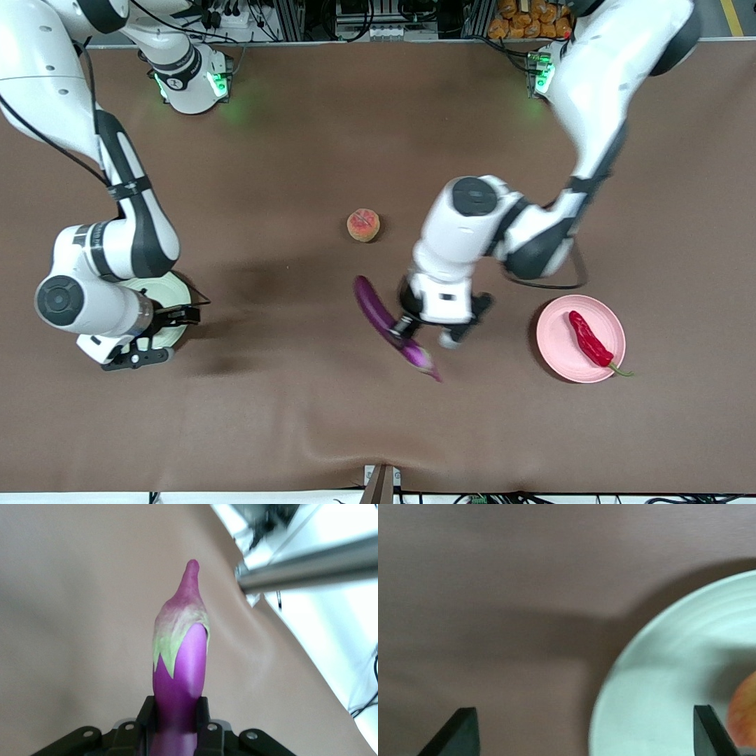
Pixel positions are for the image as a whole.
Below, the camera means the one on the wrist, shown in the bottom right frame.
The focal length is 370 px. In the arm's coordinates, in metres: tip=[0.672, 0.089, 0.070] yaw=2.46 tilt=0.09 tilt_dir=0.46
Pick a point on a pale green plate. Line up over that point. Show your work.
Pale green plate: pixel (683, 682)
Where the gripper would land: (596, 651)
Error right in the image: about 0.055 m
Error up in the image: about -0.019 m
Image right, in the arm's axes = (cos(yaw), sin(yaw)) = (cos(2.46), sin(2.46)) = (-0.777, 0.630)
Image up, in the arm's axes = (-sin(yaw), cos(yaw)) = (-0.630, -0.777)
Move = error right * image right + error up * image up = 0.055 * (-0.777, 0.630) + (-0.019) * (-0.630, -0.777) = (-0.031, 0.049) m
Target = tip + move = (0.672, 0.089) + (-0.031, 0.049) = (0.641, 0.138) m
Length of the move = sqrt((-0.031)^2 + 0.049^2) = 0.058 m
Lined up before moving (within 0.02 m)? 0.058 >= 0.02, so no
